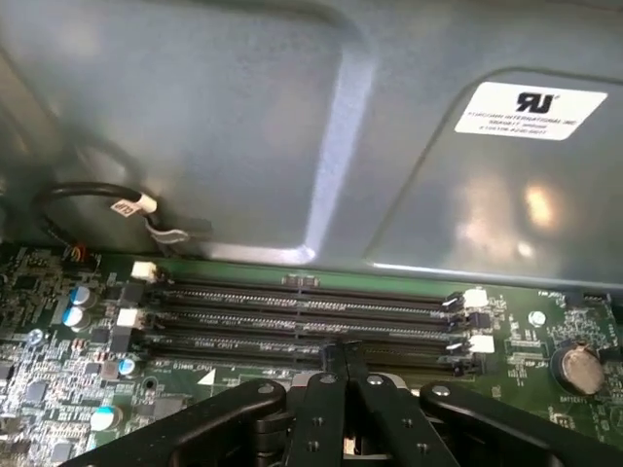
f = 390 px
<question>What's the depth to the surface at column 137, row 77?</question>
<answer>9.3 centimeters.</answer>
<question>Can you tell if the surface at column 226, row 87 is closer to the camera than the surface at column 608, row 264?</question>
<answer>Yes.</answer>
<question>How far does the camera sit from the surface at column 447, row 116?</question>
<answer>9.6 centimeters.</answer>
<question>If I'm looking through this camera, how far away is the surface at column 118, row 52?</question>
<answer>8.7 centimeters.</answer>
<question>The surface at column 501, row 54: more than 20 centimeters from the lens or not?</question>
<answer>No.</answer>
<question>At what distance from the camera does the surface at column 586, row 330 appear?</question>
<answer>19.0 centimeters.</answer>
